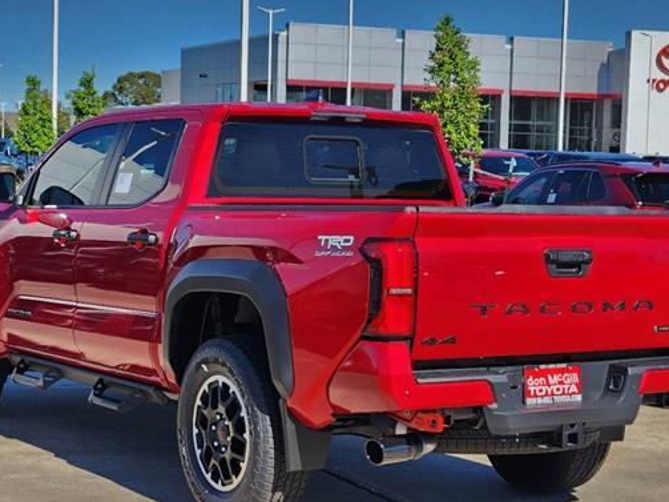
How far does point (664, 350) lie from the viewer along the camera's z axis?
20.2 ft

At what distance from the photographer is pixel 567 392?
18.9 ft

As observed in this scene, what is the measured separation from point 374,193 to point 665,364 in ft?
6.38

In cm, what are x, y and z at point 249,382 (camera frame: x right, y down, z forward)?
(-37, 58, 591)

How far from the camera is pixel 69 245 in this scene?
7.45 meters

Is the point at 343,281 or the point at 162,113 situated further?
the point at 162,113

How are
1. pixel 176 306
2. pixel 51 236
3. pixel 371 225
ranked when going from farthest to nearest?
1. pixel 51 236
2. pixel 176 306
3. pixel 371 225

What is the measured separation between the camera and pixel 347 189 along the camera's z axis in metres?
7.21

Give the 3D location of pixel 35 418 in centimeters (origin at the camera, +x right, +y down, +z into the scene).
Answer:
(-197, 110, 884)

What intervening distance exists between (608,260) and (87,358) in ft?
10.00

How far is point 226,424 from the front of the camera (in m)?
6.14

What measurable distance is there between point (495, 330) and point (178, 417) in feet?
5.84

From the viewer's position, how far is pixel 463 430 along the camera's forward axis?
5748mm

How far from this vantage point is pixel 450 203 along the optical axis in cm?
758

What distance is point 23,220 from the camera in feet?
26.1

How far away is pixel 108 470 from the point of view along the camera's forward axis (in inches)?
288

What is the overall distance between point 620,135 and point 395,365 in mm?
72204

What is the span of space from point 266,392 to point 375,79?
6873 cm

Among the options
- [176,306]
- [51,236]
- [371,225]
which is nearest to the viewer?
[371,225]

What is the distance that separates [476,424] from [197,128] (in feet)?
7.30

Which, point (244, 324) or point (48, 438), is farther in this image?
point (48, 438)

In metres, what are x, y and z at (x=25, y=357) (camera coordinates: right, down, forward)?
(-1.85, 0.64, 8.05)
